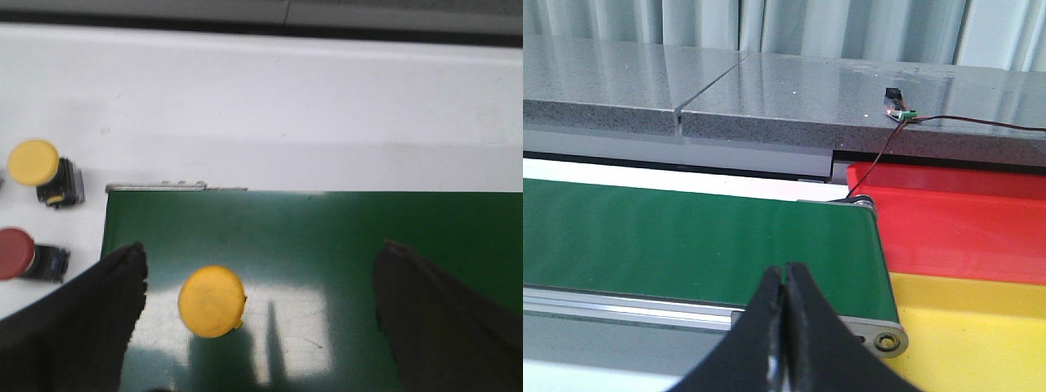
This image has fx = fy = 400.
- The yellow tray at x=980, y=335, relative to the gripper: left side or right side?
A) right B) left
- A) right
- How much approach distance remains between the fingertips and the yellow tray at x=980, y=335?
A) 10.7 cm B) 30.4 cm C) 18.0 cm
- C) 18.0 cm
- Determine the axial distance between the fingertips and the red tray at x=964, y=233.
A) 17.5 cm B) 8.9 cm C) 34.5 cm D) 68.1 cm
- C) 34.5 cm
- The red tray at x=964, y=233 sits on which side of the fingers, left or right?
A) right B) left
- A) right
